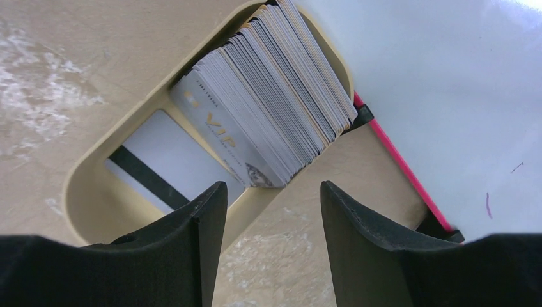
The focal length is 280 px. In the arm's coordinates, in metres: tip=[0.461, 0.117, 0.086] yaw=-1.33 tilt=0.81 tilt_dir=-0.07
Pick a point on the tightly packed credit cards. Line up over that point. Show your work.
Tightly packed credit cards: pixel (282, 89)
Spot straight below the gripper: (258, 175)
Offset right in the picture ≈ 0.011 m
Offset up in the picture ≈ 0.052 m
Picture right, in the arm's axes = (cos(yaw), sin(yaw)) = (cos(-1.33), sin(-1.33)) = (0.238, -0.971)
Picture up, in the arm's axes = (-sin(yaw), cos(yaw)) = (0.971, 0.238)
Move = offset right × picture right + offset up × picture up = 0.011 × (0.238, -0.971) + 0.052 × (0.971, 0.238) = (0.053, 0.002) m
New position = tip + move = (0.461, 0.117) + (0.053, 0.002) = (0.514, 0.119) m
Distance to move = √(0.053² + 0.002²) = 0.053 m
Lined up to begin with (within 0.02 m)? 0.053 ≥ 0.02, so no
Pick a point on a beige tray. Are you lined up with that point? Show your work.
Beige tray: pixel (79, 192)
Spot straight below the gripper: (258, 175)
Offset right in the picture ≈ -0.105 m
Offset up in the picture ≈ -0.007 m
Picture right, in the arm's axes = (cos(yaw), sin(yaw)) = (cos(-1.33), sin(-1.33)) = (0.238, -0.971)
Picture up, in the arm's axes = (-sin(yaw), cos(yaw)) = (0.971, 0.238)
Move = offset right × picture right + offset up × picture up = -0.105 × (0.238, -0.971) + (-0.007) × (0.971, 0.238) = (-0.032, 0.100) m
New position = tip + move = (0.461, 0.117) + (-0.032, 0.100) = (0.429, 0.217) m
Distance to move = √((-0.032)² + 0.100²) = 0.105 m
Lined up (within 0.02 m)? 0.105 ≥ 0.02, so no
